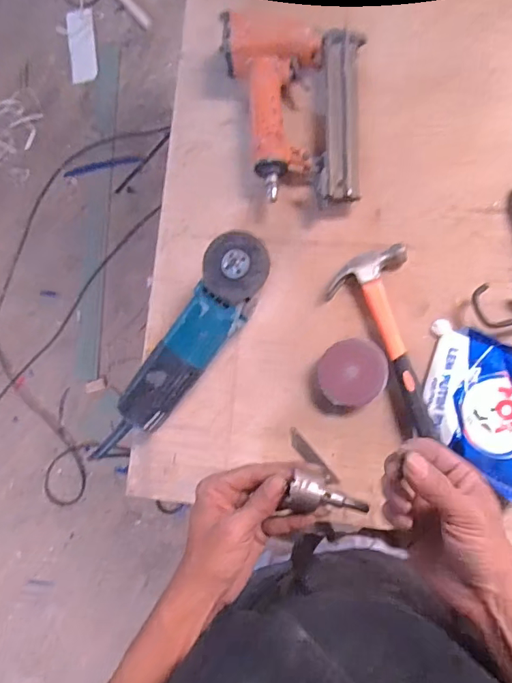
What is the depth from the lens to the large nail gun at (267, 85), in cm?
58.1
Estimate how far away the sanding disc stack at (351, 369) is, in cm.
56.9
